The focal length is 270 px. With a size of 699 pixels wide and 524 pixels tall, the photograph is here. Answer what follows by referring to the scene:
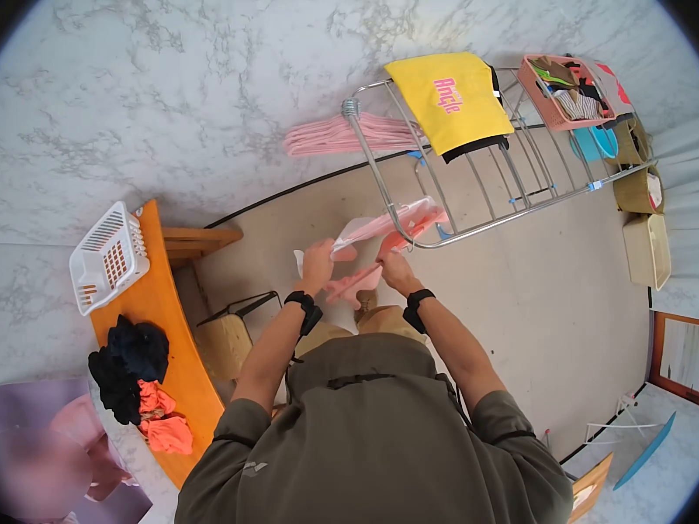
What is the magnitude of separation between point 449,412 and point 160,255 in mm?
848

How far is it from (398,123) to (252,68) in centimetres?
44.2

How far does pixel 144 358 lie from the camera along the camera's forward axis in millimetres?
638

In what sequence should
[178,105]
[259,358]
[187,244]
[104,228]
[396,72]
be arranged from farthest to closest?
[187,244] > [104,228] > [396,72] > [178,105] > [259,358]

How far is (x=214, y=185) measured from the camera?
0.967 meters

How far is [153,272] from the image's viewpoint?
27.22 inches

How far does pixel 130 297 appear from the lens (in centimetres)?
69.7

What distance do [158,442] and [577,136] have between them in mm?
1719

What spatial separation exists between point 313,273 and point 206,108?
51.7cm

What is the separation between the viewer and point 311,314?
548 millimetres

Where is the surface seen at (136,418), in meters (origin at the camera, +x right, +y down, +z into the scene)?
(-0.760, 0.549, 0.598)

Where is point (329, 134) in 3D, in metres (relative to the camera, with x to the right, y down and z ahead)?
(-0.055, -0.357, 0.693)

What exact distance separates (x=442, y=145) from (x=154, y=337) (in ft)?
3.390

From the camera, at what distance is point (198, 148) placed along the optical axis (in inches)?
27.03

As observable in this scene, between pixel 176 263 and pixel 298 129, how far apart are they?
1052 mm

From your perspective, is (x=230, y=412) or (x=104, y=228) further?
(x=104, y=228)

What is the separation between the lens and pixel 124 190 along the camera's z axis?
656 mm

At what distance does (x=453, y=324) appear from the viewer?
0.432 metres

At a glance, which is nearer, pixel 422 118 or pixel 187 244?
pixel 422 118

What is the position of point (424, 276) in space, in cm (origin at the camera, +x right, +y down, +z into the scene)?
(39.3, 7.2, 136.7)

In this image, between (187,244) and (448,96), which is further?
(187,244)

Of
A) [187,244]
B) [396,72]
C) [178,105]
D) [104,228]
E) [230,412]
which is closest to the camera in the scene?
[230,412]

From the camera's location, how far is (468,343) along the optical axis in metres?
0.392
